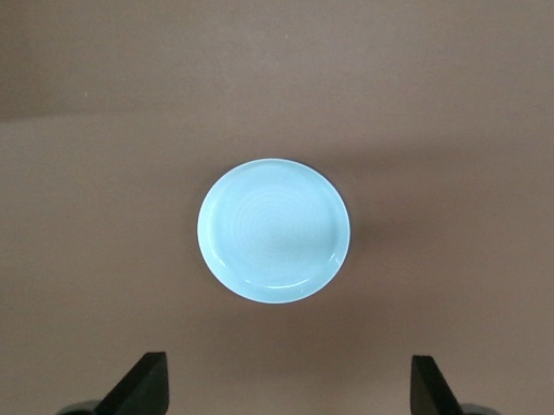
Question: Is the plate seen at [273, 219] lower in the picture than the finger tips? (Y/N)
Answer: N.

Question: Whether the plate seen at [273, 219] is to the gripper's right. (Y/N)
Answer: N

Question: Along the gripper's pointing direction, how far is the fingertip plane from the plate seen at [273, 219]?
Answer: The plate seen at [273, 219]: 35.2 centimeters.

